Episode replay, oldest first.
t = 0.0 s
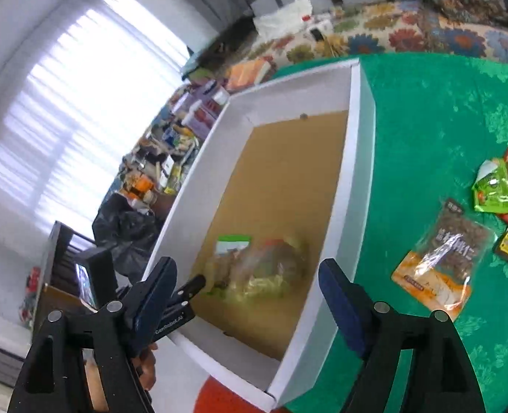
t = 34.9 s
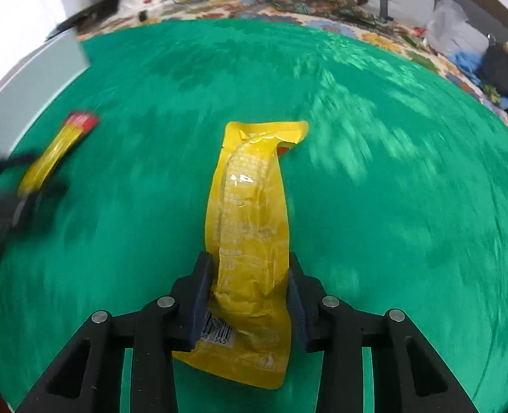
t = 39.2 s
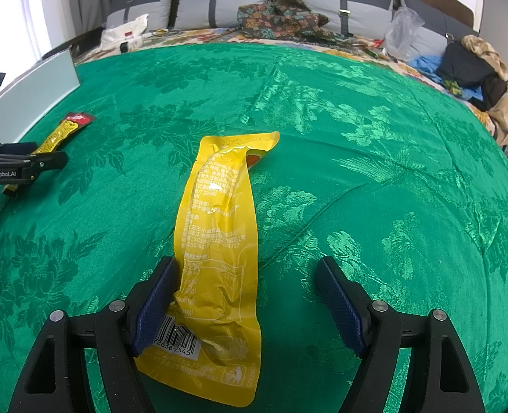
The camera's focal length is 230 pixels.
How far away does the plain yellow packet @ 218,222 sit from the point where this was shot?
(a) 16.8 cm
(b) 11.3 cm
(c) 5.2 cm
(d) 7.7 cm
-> b
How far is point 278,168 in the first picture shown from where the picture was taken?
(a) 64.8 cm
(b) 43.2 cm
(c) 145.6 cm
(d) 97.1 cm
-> b
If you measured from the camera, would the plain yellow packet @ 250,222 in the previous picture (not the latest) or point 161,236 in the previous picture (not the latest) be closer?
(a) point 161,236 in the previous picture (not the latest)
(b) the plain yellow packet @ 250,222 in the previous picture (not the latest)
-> b
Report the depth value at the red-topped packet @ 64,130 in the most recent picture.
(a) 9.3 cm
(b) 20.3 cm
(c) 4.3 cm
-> b
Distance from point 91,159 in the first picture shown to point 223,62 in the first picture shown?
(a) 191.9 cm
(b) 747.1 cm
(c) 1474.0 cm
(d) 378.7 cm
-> a
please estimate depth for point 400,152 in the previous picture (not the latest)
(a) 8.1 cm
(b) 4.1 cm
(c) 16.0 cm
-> c
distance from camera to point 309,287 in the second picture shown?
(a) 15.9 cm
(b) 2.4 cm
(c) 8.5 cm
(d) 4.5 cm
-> c
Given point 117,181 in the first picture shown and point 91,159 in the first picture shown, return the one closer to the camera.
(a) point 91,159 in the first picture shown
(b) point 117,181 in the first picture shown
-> b
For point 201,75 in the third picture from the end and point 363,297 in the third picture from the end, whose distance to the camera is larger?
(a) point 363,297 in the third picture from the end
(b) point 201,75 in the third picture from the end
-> b
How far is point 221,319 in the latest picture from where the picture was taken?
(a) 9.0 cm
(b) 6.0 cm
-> a
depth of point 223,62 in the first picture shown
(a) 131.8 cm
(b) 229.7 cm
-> a
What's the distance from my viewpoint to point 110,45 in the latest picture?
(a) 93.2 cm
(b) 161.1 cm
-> a
